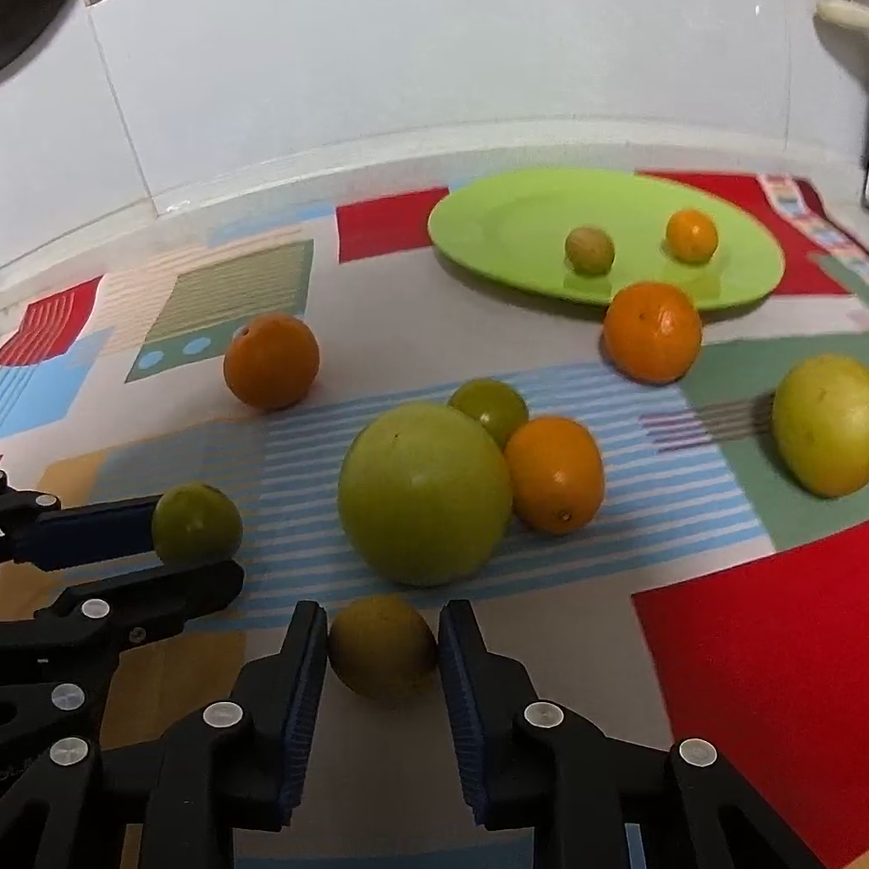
Looking from the bottom of the picture upward, is the orange fruit near x=553, y=456 seen earlier than the brownish-yellow round fruit near x=384, y=652?
no
In a copy of this image mirrored left-to-right, is the orange fruit near x=553, y=456 to the left or right of the brownish-yellow round fruit near x=384, y=652?
left
To pass between the orange fruit near x=553, y=456 and the brownish-yellow round fruit near x=384, y=652 without going around either, which side of the brownish-yellow round fruit near x=384, y=652 should the fingers skim past, left or right?
right
